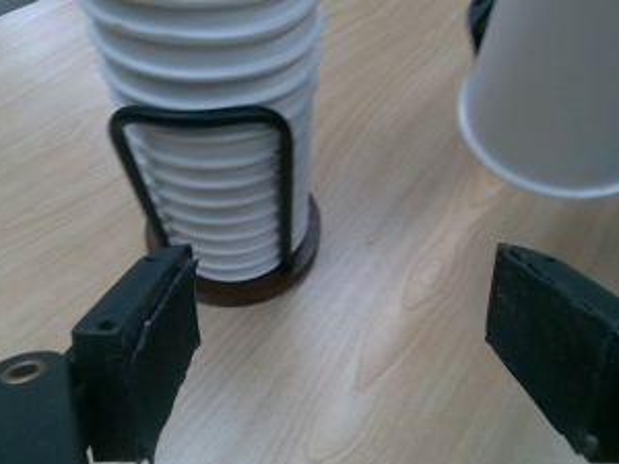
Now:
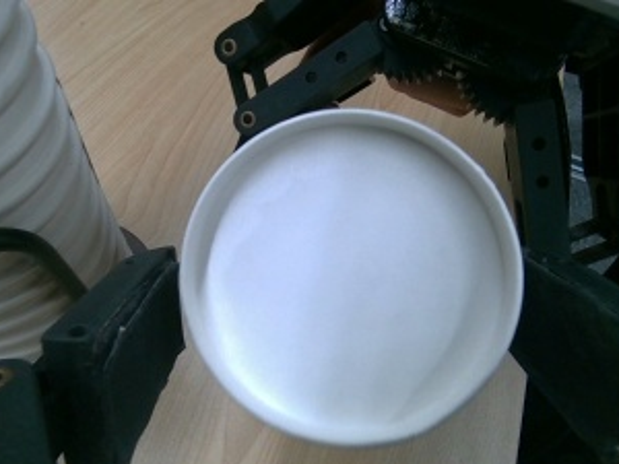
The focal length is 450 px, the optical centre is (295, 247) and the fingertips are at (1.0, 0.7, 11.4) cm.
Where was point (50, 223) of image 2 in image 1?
[296, 119]
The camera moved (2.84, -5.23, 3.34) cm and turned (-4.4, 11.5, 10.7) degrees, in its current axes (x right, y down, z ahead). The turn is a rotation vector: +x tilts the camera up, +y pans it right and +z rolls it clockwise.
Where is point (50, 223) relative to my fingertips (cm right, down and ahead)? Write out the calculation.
Same point in image 1: (296, 119)
Lens distortion: small
Corrected for the turn = (296, 119) rotated by (4.4, -11.5, -10.7) degrees = (175, 88)
Disparity in y = 88 - 223 = -135 px
Pixels from centre = 88 - 247 = -159 px
Depth = (focal length * move down - pixels from centre * move ahead) / disparity = (450 * (-5.23) - (-159) * 3.34) / (-135) = (-2353.5 - (-531.06)) / (-135) = -1822.44 / (-135) = 13.5 cm
Right of the camera = (x - centre x) * depth / focal length = (50 - 295) * 13.5 / 450 = -7.3 cm
Down from the camera = (y - centre y) * depth / focal length = (223 - 247) * 13.5 / 450 = -0.7 cm
From the fingertips = (right, down, depth) - fingertips = (-7.3, -0.7, 13.5) - (1.0, 0.7, 11.4) = (-8.3, -1.4, 2.1) cm
Between the fingers? no
